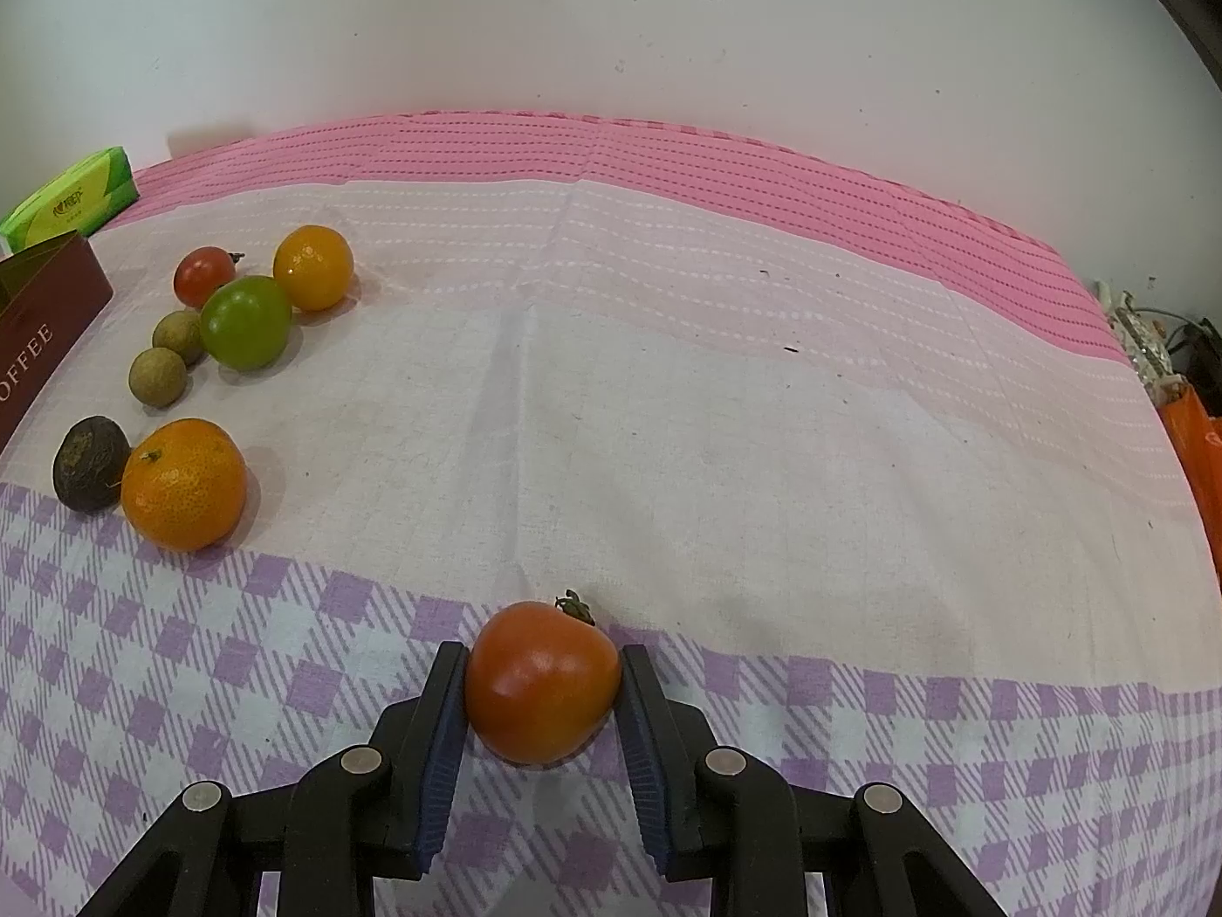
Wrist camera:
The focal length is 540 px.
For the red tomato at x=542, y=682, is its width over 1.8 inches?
No.

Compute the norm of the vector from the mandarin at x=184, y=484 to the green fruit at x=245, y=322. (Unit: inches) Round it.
Roughly 3 inches.

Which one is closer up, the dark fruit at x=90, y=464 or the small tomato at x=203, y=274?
The dark fruit.

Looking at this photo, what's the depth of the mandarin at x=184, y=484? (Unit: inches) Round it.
Roughly 5 inches.

